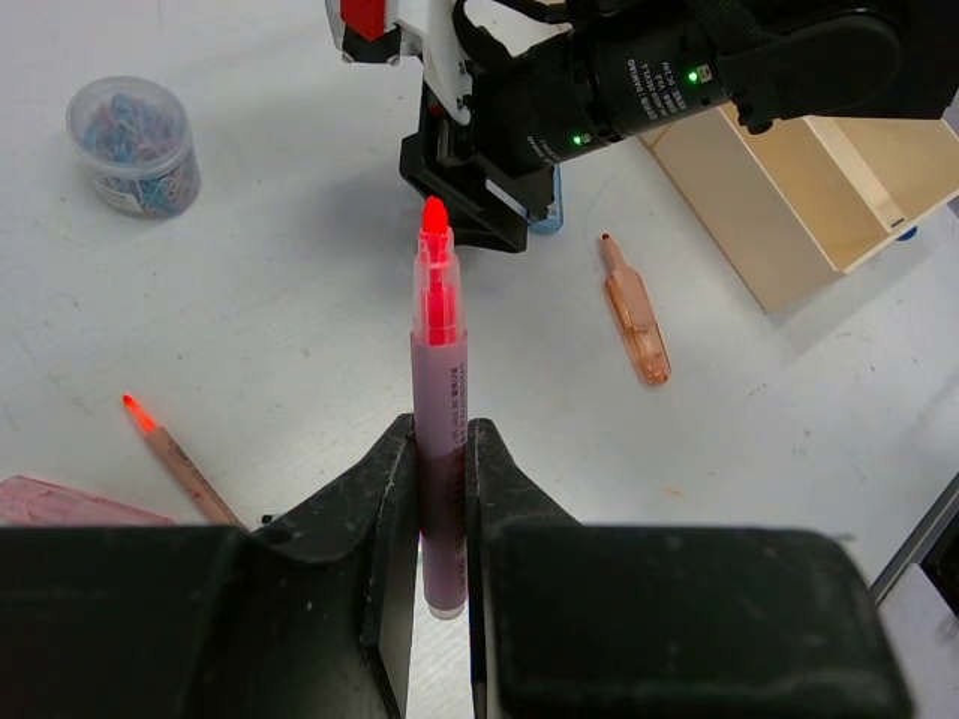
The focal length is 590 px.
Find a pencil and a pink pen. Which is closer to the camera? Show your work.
Pencil: pixel (168, 450), depth ≈ 31.0 cm
Pink pen: pixel (438, 340), depth ≈ 10.9 cm
Depths: 10.9 < 31.0
Closer to the camera: pink pen
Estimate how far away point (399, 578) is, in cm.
9.4
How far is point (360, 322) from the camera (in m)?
0.368
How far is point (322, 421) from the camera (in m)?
0.342
